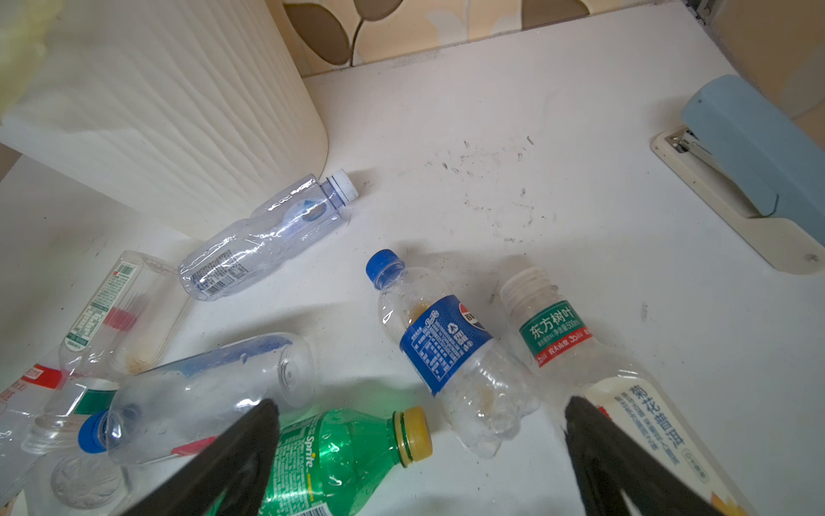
<question>Cutting a strip off one side of this photo to lose the green bottle at (339,452) but keep the pale blue stapler at (752,164), which side should I cut, right or left?</question>
<answer>Left.</answer>
<question>After turning the image a quarter turn counterclockwise, would the pale blue stapler at (752,164) sit above or below the green bottle at (339,452)?</question>
<answer>Above.</answer>
<question>If the items were listed from top to bottom as they appear in the image, would the green bottle at (339,452) come before the pale blue stapler at (752,164)?</question>
<answer>No.</answer>
